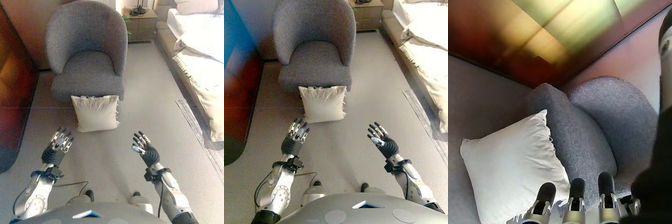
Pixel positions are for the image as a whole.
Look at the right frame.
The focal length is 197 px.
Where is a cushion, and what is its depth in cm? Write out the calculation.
Pixel: (512, 165)
Edge pixels: (473, 189), (560, 162)
Apparent size = √((560 - 473)² + (189 - 162)²) = 91 px
Real size ≈ 34.0 cm
Depth = focal length × real size / apparent size = 197 × 34.0 / 91 = 73.6 cm
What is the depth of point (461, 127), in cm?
92.0
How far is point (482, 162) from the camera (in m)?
0.766
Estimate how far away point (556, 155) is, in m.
0.860
